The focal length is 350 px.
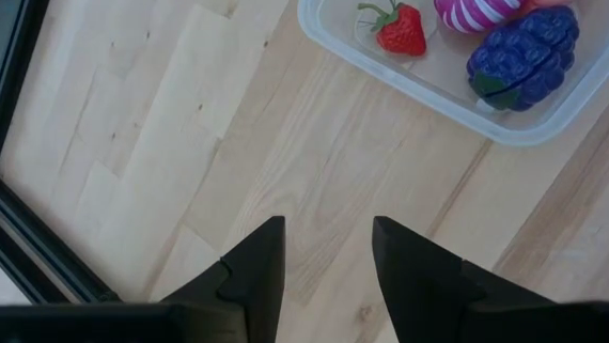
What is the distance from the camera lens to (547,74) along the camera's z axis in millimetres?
186

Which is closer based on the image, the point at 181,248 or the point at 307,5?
the point at 307,5

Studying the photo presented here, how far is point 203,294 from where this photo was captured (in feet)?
0.196

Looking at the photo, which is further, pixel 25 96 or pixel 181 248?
pixel 25 96

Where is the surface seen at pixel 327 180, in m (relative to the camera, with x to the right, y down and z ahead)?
(0.018, 0.007, 0.276)

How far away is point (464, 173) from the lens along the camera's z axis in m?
0.239

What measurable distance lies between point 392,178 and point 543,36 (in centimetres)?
12.3

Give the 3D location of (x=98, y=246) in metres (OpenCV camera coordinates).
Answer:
(-0.228, 0.083, 0.377)

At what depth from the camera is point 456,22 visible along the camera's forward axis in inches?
8.33

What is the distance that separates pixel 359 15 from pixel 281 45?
0.068 meters

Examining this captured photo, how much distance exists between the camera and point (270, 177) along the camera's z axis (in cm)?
29.5

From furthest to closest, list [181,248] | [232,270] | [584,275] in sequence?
1. [181,248]
2. [584,275]
3. [232,270]

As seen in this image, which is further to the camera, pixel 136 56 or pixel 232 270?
pixel 136 56

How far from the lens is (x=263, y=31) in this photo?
0.297 metres

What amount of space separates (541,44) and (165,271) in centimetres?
35.1

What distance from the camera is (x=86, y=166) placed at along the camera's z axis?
38.3cm

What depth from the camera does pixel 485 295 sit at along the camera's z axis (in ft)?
0.194

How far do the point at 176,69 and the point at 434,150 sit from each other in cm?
24.6

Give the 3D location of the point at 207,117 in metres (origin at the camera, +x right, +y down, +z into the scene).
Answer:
(-0.090, -0.050, 0.319)

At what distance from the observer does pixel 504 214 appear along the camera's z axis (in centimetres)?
23.0

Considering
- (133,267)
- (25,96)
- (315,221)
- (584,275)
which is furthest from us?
(25,96)

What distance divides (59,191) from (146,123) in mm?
158

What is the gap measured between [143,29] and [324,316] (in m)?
0.325
